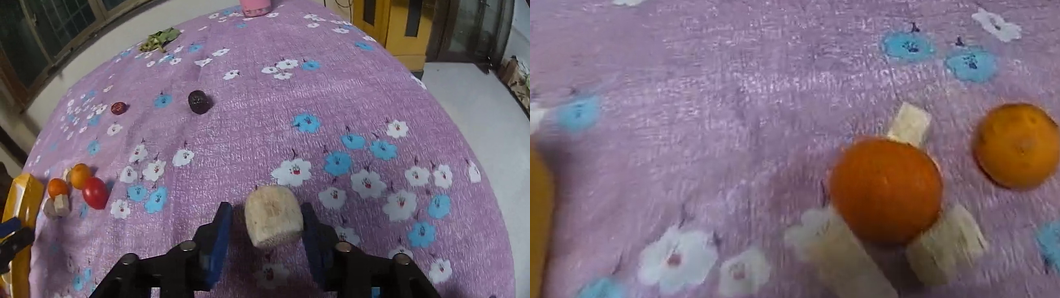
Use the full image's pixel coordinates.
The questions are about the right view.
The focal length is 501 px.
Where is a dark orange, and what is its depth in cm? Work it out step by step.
Position in the image: (884, 188)
Endpoints: (851, 145), (923, 232)
Size in pixels = √((923 − 851)² + (232 − 145)²) = 113 px
Real size ≈ 3.3 cm
Distance = focal length × real size / size in pixels = 501 × 3.3 / 113 = 14.6 cm
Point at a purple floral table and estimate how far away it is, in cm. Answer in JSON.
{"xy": [736, 54], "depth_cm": 20.5}
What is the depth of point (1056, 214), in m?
0.17
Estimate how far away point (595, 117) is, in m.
0.19
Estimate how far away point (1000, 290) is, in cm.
15.4
